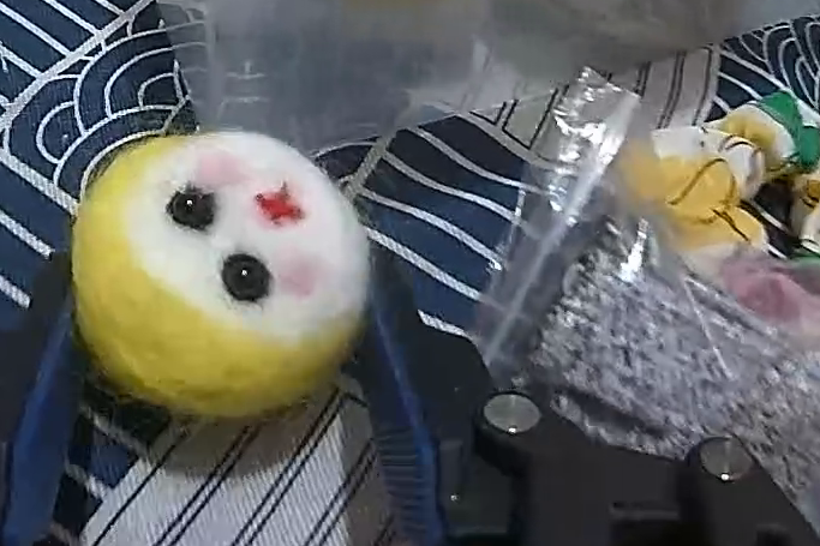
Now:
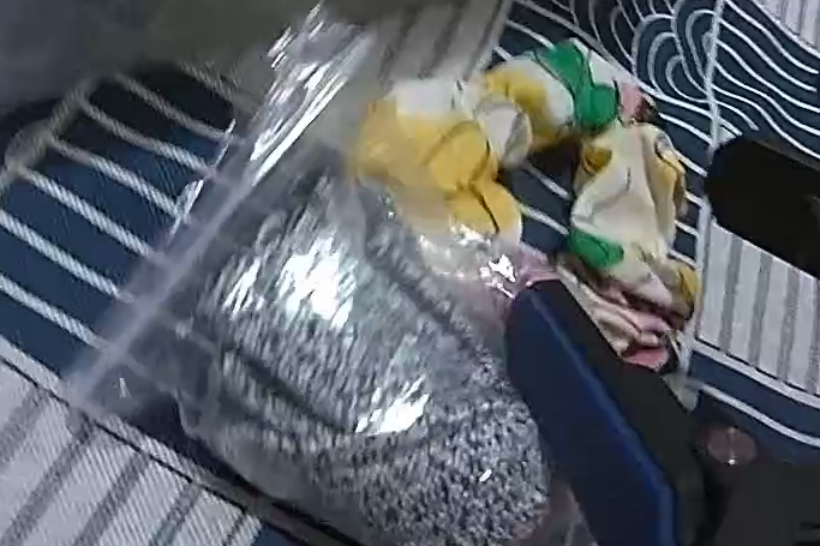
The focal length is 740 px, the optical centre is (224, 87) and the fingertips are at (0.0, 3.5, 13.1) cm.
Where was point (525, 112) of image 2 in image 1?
[759, 150]
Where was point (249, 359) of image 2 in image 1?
[579, 394]
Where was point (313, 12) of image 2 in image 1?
[585, 73]
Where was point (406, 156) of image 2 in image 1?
[668, 190]
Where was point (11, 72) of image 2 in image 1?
[312, 123]
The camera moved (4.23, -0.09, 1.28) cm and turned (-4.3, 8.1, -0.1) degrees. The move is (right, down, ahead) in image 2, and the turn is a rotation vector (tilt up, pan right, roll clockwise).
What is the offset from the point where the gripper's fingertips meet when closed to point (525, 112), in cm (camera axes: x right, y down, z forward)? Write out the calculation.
In image 1: (759, 150)
Lens distortion: too large to triangulate
Estimated depth ≈ 14.8 cm
Right of the camera ≈ 6.4 cm
Down from the camera ≈ 0.5 cm
Offset = (right, down, depth) − fingertips = (6.4, 0.5, 14.8) − (0.0, 3.5, 13.1) = (6.4, -3.0, 1.7) cm
Would closing now pinch that exact spot? no
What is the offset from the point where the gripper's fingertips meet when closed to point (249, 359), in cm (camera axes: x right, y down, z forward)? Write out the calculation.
In image 1: (579, 394)
Lens distortion: too large to triangulate
Estimated depth ≈ 10.0 cm
Right of the camera ≈ 0.4 cm
Down from the camera ≈ 3.9 cm
Offset = (right, down, depth) − fingertips = (0.4, 3.9, 10.0) − (0.0, 3.5, 13.1) = (0.4, 0.4, -3.1) cm
Would closing now pinch that exact spot? maybe
